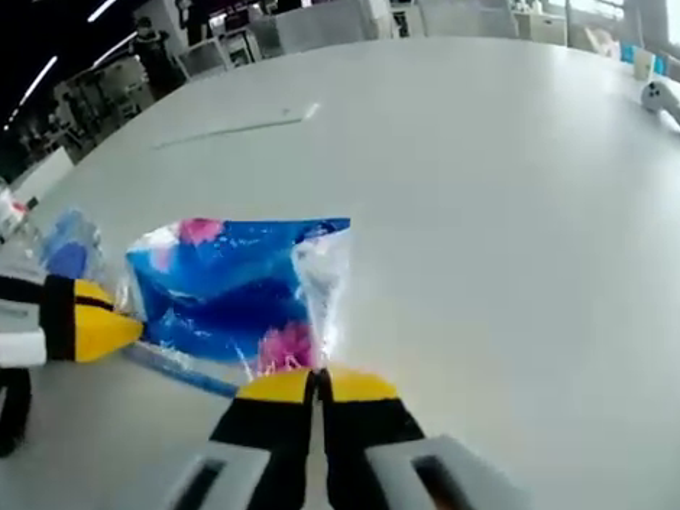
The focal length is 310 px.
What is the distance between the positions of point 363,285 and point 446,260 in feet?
0.154

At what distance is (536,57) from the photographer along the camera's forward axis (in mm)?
440

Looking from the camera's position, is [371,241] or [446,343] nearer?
[446,343]

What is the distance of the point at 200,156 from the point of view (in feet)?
1.089

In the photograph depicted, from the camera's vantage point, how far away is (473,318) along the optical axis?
0.132 meters

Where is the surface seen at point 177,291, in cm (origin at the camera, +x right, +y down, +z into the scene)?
(-9.1, 2.2, 15.3)

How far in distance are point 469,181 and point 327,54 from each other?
26.34 inches

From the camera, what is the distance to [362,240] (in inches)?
7.13

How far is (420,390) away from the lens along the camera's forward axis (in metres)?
0.115

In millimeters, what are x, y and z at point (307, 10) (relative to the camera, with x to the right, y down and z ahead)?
(-130, -1176, 1106)

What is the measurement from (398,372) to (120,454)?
0.497ft

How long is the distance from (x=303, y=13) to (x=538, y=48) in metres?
1.123

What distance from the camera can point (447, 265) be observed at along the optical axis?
0.512 ft

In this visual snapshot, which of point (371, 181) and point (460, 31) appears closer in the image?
point (371, 181)

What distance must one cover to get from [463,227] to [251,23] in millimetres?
3760

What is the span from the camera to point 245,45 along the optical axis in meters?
2.866

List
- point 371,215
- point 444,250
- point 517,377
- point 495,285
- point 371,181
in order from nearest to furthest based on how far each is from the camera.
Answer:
point 517,377
point 495,285
point 444,250
point 371,215
point 371,181

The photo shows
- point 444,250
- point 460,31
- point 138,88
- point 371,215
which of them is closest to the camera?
point 444,250

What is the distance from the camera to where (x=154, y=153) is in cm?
39.7

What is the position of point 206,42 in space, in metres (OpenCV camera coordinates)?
(-1.142, -1.864, 1.983)

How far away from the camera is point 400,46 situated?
0.585 meters

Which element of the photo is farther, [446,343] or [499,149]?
[499,149]

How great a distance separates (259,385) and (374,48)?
2.518 feet
